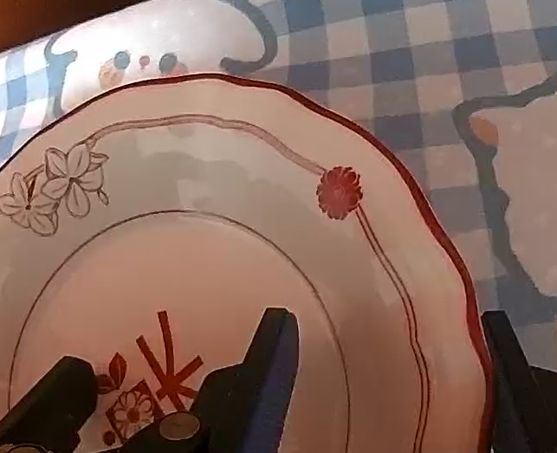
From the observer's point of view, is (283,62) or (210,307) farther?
(283,62)

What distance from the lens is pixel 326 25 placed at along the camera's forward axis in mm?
183

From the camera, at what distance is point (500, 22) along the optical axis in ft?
0.532

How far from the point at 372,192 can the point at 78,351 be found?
4.08 inches

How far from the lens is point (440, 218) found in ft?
0.479

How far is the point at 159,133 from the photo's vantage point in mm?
151

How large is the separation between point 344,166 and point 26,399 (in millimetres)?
103

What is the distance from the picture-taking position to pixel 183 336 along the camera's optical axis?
0.147 meters

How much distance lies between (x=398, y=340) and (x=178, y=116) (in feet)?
0.282

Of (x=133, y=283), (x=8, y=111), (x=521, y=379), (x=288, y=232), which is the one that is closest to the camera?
(x=521, y=379)

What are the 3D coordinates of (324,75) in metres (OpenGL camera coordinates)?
(0.015, 0.052, -0.179)

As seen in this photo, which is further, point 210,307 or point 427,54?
point 427,54

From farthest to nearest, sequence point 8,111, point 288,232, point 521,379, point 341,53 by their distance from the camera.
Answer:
point 8,111 → point 341,53 → point 288,232 → point 521,379

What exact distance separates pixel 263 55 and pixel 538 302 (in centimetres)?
12.8

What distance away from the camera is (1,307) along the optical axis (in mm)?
161

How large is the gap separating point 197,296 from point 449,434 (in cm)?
8.1

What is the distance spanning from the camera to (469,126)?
0.154 metres

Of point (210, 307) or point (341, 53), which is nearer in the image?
point (210, 307)

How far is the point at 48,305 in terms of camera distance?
0.538ft

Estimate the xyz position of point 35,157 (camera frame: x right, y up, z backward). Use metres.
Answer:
(-0.080, 0.021, -0.161)

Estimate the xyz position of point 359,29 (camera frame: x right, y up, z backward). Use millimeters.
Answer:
(27, 70, -178)

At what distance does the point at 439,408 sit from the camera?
3.75 inches

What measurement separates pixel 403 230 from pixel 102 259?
0.097m
